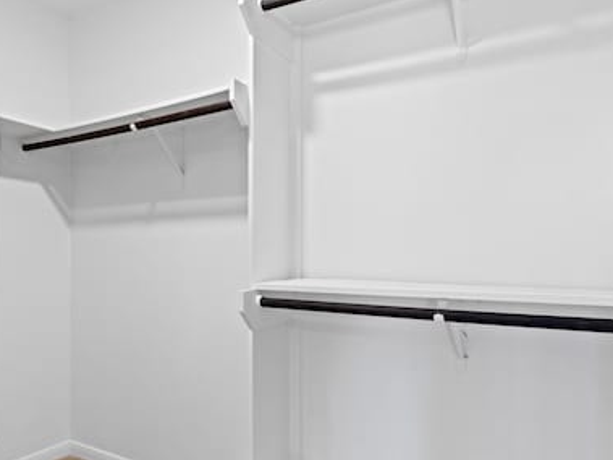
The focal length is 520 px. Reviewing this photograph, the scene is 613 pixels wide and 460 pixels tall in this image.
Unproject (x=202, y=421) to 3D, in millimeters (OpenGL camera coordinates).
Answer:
(-477, -879, -2354)

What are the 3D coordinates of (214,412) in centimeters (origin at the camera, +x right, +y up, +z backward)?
(-42, -82, -233)

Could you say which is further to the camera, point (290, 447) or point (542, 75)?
point (290, 447)

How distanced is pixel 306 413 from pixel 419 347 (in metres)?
0.52

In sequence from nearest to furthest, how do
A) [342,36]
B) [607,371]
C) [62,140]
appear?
1. [607,371]
2. [342,36]
3. [62,140]

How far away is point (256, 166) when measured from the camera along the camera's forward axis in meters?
1.80

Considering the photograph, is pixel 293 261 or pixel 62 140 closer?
pixel 293 261

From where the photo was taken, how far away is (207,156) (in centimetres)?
235

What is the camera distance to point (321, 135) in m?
2.02

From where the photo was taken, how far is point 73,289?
2.78m

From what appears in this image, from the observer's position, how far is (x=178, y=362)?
95.5 inches

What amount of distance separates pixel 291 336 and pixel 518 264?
32.8 inches

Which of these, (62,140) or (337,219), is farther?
(62,140)

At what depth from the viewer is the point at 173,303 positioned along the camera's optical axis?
8.03 feet

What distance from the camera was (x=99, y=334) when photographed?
2.67 meters

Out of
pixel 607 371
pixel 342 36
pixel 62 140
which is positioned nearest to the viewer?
pixel 607 371

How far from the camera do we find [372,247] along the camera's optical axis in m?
1.92

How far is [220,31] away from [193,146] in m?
0.53

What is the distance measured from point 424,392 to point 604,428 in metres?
0.50

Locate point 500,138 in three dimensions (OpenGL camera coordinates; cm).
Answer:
(61, 29, -173)

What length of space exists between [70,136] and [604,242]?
7.14 feet

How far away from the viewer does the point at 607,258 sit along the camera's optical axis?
1603 mm

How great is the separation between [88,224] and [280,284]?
1469mm
